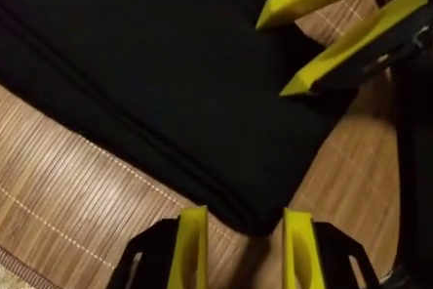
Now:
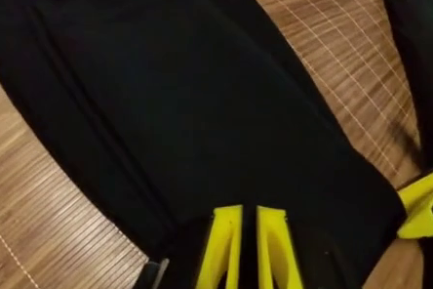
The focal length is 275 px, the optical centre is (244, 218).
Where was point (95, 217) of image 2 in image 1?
[62, 133]
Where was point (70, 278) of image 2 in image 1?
[52, 192]
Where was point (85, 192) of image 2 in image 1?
[49, 114]
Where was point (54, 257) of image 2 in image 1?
[34, 178]
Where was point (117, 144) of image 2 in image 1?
[66, 63]
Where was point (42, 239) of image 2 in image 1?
[21, 166]
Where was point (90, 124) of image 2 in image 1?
[39, 54]
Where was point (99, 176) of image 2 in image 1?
[57, 94]
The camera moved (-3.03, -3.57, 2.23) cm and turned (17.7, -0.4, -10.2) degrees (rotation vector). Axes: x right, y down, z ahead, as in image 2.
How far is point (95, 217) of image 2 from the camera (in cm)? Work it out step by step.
Match in image 1: (62, 133)
Lens distortion: too large to triangulate
Depth ≈ 20.7 cm
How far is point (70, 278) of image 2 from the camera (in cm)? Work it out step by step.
Match in image 1: (52, 192)
Lens distortion: too large to triangulate
Depth ≈ 19.0 cm
